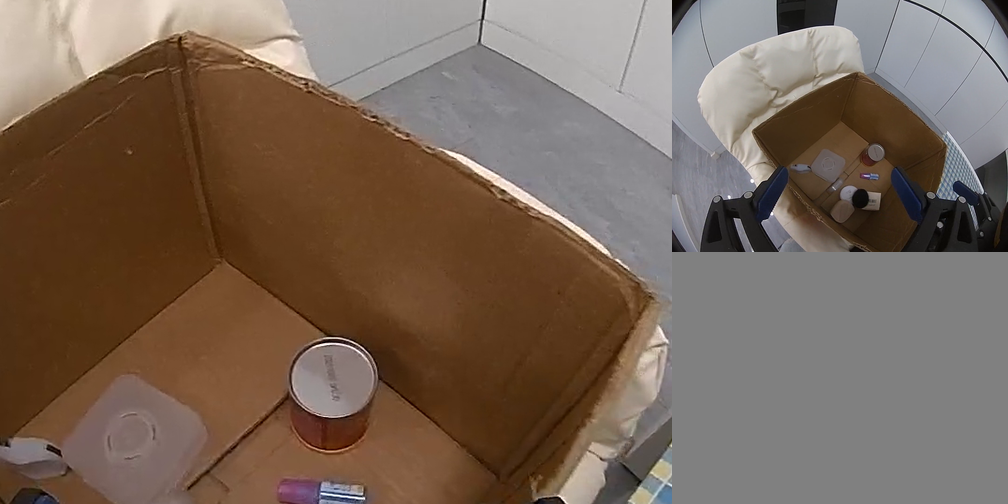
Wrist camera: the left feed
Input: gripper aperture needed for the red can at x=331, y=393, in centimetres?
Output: approx. 5 cm
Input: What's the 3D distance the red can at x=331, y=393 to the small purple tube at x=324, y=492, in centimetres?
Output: approx. 6 cm
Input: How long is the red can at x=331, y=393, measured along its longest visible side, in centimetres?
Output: approx. 8 cm
